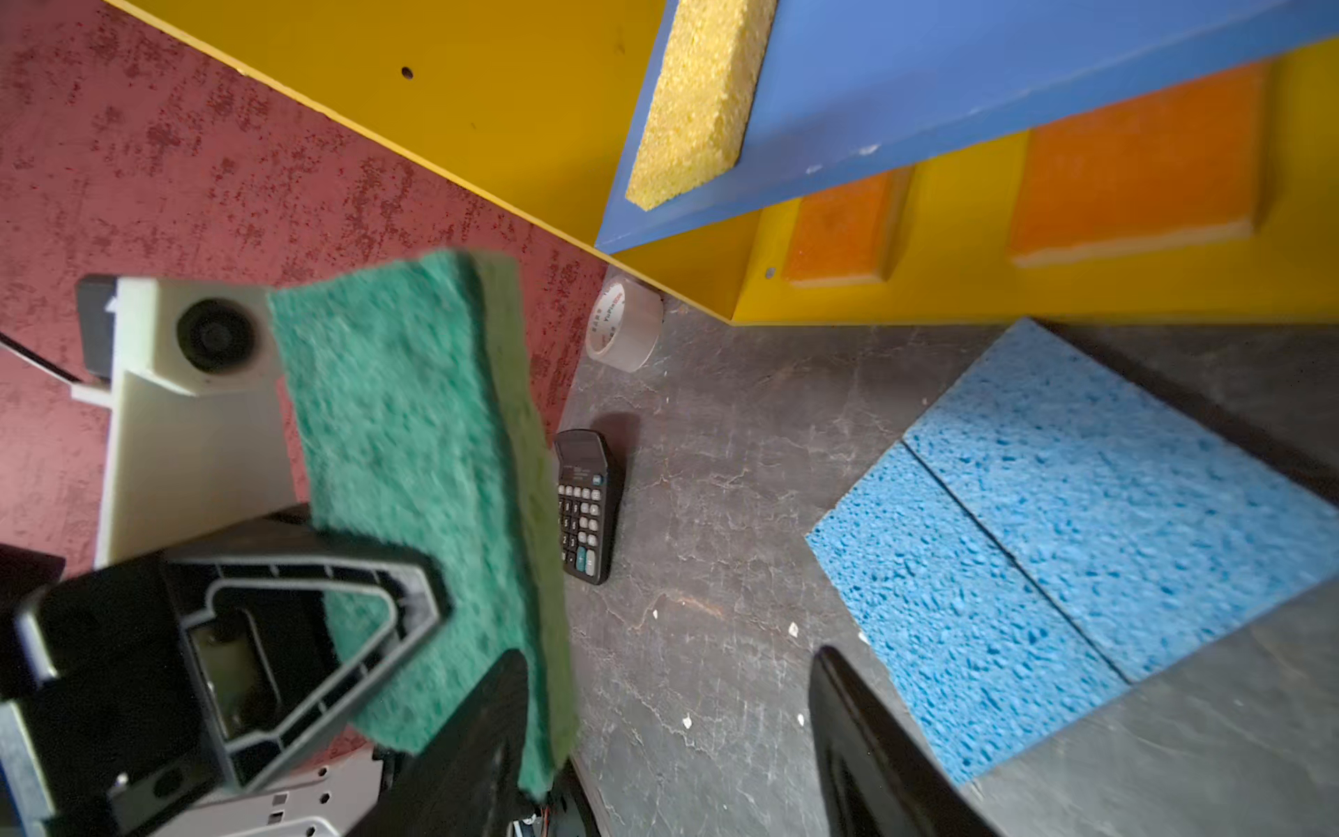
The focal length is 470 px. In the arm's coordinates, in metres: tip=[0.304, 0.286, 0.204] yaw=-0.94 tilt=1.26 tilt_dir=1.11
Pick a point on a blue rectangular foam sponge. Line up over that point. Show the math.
Blue rectangular foam sponge: pixel (997, 672)
Going straight down, the gripper lands at: (1025, 686)
Gap right in the picture ≈ -0.008 m
Gap up in the picture ≈ 0.005 m
Picture right, in the arm's axes = (cos(yaw), sin(yaw)) = (cos(-0.94), sin(-0.94)) = (0.590, -0.808)
Picture up, in the arm's axes = (-sin(yaw), cos(yaw)) = (0.808, 0.590)
Move = gap right · picture right + gap up · picture up = -0.008 · (0.590, -0.808) + 0.005 · (0.808, 0.590) = (-0.001, 0.009) m
Target = tip + move = (0.304, 0.286) + (-0.001, 0.009) = (0.303, 0.295) m
Distance to move = √((-0.001)² + 0.009²) = 0.009 m
Lined up before the move (within 0.02 m)? 0.009 < 0.02, so yes
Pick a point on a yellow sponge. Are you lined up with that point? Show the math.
Yellow sponge: pixel (718, 33)
Going straight down, the gripper lands at: (1025, 686)
Gap right in the picture ≈ 0.022 m, ignoring height (the point only appears left of the landing spot because of the viewpoint)
Gap up in the picture ≈ 0.238 m
Picture right, in the arm's axes = (cos(yaw), sin(yaw)) = (cos(-0.94), sin(-0.94)) = (0.590, -0.808)
Picture up, in the arm's axes = (-sin(yaw), cos(yaw)) = (0.808, 0.590)
Move = gap right · picture right + gap up · picture up = 0.022 · (0.590, -0.808) + 0.238 · (0.808, 0.590) = (0.205, 0.123) m
Target = tip + move = (0.304, 0.286) + (0.205, 0.123) = (0.509, 0.409) m
Distance to move = √(0.205² + 0.123²) = 0.239 m
Lined up (within 0.02 m)? 0.239 ≥ 0.02, so no
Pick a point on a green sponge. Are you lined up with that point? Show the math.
Green sponge: pixel (402, 341)
Going straight down, the gripper lands at: (1025, 686)
Gap right in the picture ≈ -0.006 m
Gap up in the picture ≈ 0.056 m
Picture right, in the arm's axes = (cos(yaw), sin(yaw)) = (cos(-0.94), sin(-0.94)) = (0.590, -0.808)
Picture up, in the arm's axes = (-sin(yaw), cos(yaw)) = (0.808, 0.590)
Move = gap right · picture right + gap up · picture up = -0.006 · (0.590, -0.808) + 0.056 · (0.808, 0.590) = (0.042, 0.038) m
Target = tip + move = (0.304, 0.286) + (0.042, 0.038) = (0.346, 0.324) m
Distance to move = √(0.042² + 0.038²) = 0.057 m
Lined up (within 0.02 m)? 0.057 ≥ 0.02, so no
